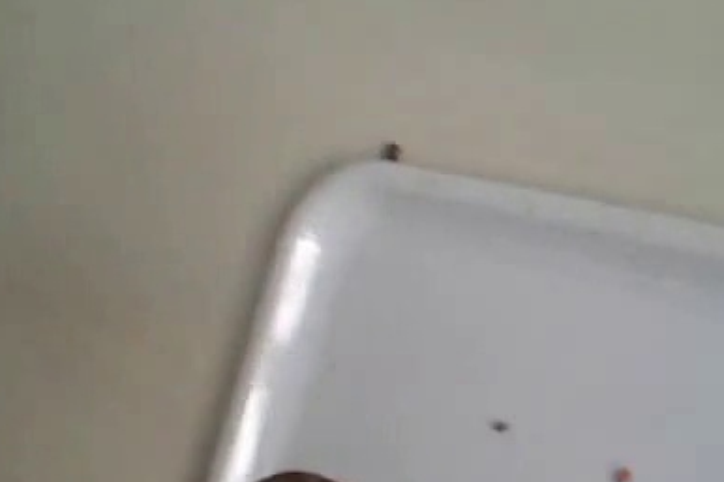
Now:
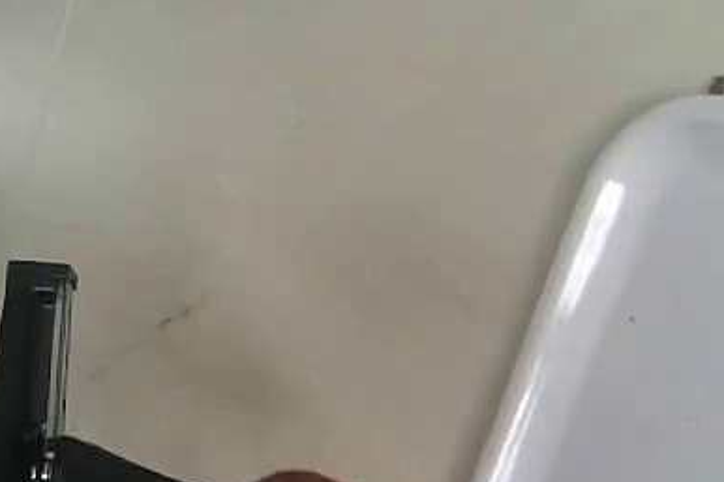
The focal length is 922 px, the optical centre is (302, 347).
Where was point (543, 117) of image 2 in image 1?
[237, 171]
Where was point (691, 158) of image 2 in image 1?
[375, 217]
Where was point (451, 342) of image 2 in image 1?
[160, 389]
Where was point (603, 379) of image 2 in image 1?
[310, 421]
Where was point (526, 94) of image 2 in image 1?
[219, 148]
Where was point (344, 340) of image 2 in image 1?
[43, 390]
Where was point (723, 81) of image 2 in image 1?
[395, 149]
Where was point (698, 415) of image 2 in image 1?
[396, 450]
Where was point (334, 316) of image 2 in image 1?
[31, 365]
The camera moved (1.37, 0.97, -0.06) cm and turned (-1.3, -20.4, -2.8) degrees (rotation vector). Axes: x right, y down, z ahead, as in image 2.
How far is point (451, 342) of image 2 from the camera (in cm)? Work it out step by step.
Same point in image 1: (160, 389)
Lens distortion: small
Corrected for the turn = (160, 389) rotated by (1.3, 20.4, 2.8) degrees = (490, 369)
Parallax in x = 490 − 451 = 39 px
Pixels from centre = 490 − 302 = 188 px
Depth = (focal length × move right − pixels from centre × move ahead) ÷ parallax = (922 × 1.37 − 188 × (-0.06)) ÷ 39 = (1263.14 − (-11.28)) ÷ 39 = 1274.42 ÷ 39 = 32.7 cm
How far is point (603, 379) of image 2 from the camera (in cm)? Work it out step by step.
Same point in image 1: (310, 421)
Lens distortion: small
Corrected for the turn = (310, 421) rotated by (1.3, 20.4, 2.8) degrees = (650, 413)
Parallax in x = 650 − 603 = 47 px
Pixels from centre = 650 − 302 = 348 px
Depth = (focal length × move right − pixels from centre × move ahead) ÷ parallax = (922 × 1.37 − 348 × (-0.06)) ÷ 47 = (1263.14 − (-20.88)) ÷ 47 = 1284.02 ÷ 47 = 27.3 cm
